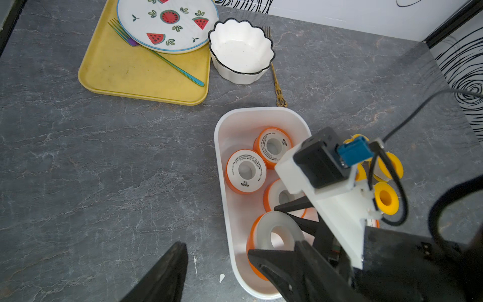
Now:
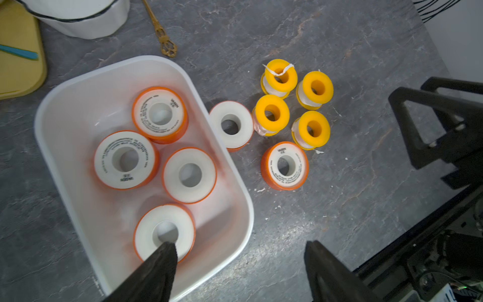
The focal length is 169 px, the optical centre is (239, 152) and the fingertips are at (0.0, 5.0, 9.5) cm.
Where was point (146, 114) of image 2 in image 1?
[265, 143]
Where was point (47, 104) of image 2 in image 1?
[223, 119]
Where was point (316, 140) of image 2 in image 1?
[386, 208]
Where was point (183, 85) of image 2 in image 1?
[298, 132]
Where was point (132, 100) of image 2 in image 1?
[259, 131]
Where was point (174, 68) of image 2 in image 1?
[300, 121]
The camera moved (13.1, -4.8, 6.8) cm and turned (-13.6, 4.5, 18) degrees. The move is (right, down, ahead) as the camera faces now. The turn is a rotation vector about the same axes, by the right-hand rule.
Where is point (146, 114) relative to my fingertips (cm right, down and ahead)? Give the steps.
Match in image 1: (265, 143)
Lens distortion: small
Corrected for the turn = (265, 143) rotated by (13.6, -4.5, -18) degrees = (242, 96)
Disparity in x = 242 - 146 = 96 px
Pixels from centre = 242 - 239 = 3 px
Depth = (focal length · move right - pixels from centre · move ahead) / disparity = (169 · 13.1 - 3 · 6.8) / 96 = (2213.9 - 20.4) / 96 = 2193.5 / 96 = 22.8 cm
Right of the camera ≈ -12.6 cm
Down from the camera ≈ -4.8 cm
Offset = (right, down, depth) - fingertips = (-12.6, -4.8, 22.8) - (0.0, 5.0, 9.5) = (-12.6, -9.8, 13.3) cm
Would the fingertips close on that exact spot? no
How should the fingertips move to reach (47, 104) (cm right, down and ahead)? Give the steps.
Match in image 1: (223, 119)
Lens distortion: small
Corrected for the turn = (223, 119) rotated by (13.6, -4.5, -18) degrees = (191, 84)
Disparity in x = 191 - 47 = 144 px
Pixels from centre = 191 - 239 = -48 px
Depth = (focal length · move right - pixels from centre · move ahead) / disparity = (169 · 13.1 - (-48) · 6.8) / 144 = (2213.9 - (-326.4)) / 144 = 2540.3 / 144 = 17.6 cm
Right of the camera ≈ -20.1 cm
Down from the camera ≈ -4.7 cm
Offset = (right, down, depth) - fingertips = (-20.1, -4.7, 17.6) - (0.0, 5.0, 9.5) = (-20.1, -9.7, 8.1) cm
Would the fingertips close on that exact spot? no
